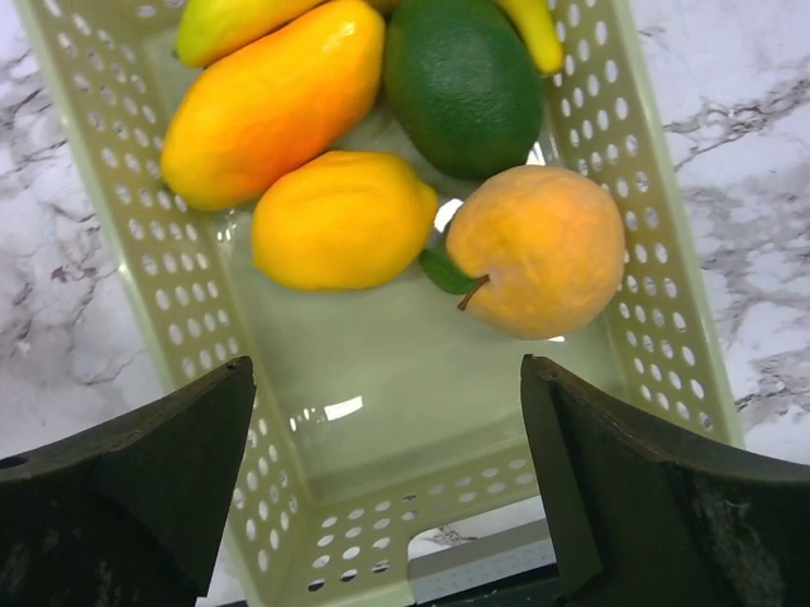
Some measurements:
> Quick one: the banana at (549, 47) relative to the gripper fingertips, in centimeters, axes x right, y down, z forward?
6.6, -13.0, 5.9
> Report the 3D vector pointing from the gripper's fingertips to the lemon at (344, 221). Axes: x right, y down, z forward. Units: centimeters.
-2.1, -5.5, 5.5
